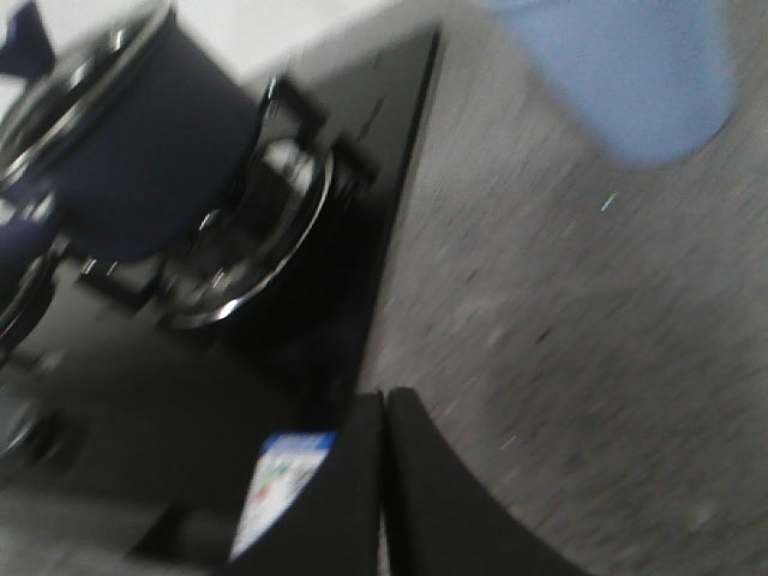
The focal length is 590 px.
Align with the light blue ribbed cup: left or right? right
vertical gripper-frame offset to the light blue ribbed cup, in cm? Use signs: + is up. +6.6
